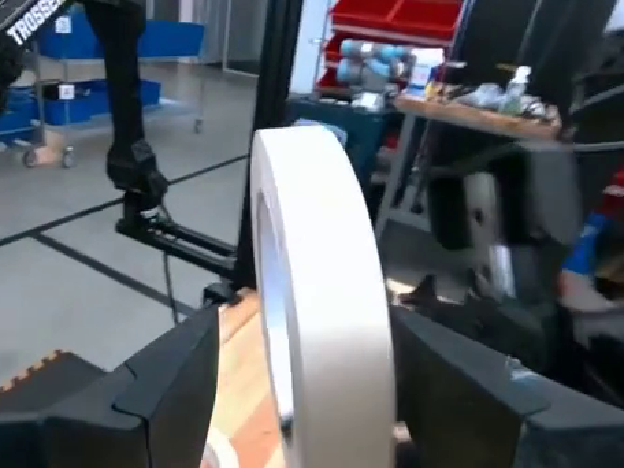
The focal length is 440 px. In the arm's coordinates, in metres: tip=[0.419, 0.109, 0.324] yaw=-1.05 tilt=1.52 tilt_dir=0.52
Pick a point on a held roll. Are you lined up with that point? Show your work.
Held roll: pixel (323, 293)
Spot straight below the gripper: (300, 323)
Gap right in the picture ≈ 0.000 m
Gap up in the picture ≈ -0.018 m, after correcting for the viewing angle (in raw pixels, the point is above the landing spot)
Picture right, in the arm's axes = (cos(yaw), sin(yaw)) = (cos(-1.05), sin(-1.05)) = (0.498, -0.867)
Picture up, in the arm's axes = (-sin(yaw), cos(yaw)) = (0.867, 0.498)
Move = gap right × picture right + gap up × picture up = 0.000 × (0.498, -0.867) + (-0.018) × (0.867, 0.498) = (-0.016, -0.009) m
Goal = tip + move = (0.419, 0.109) + (-0.016, -0.009) = (0.403, 0.100) m
Length of the move = √((-0.016)² + (-0.009)²) = 0.018 m
Lined up (within 0.02 m)? 0.018 < 0.02, so yes
